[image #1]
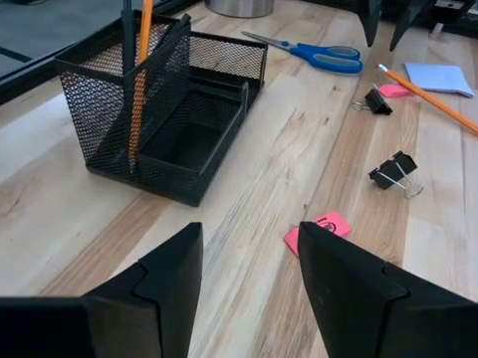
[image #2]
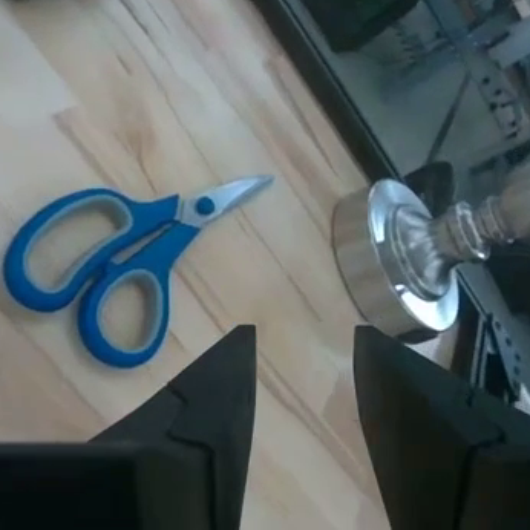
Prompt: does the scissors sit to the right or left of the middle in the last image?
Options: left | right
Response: left

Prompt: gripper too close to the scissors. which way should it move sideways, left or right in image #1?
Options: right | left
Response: left

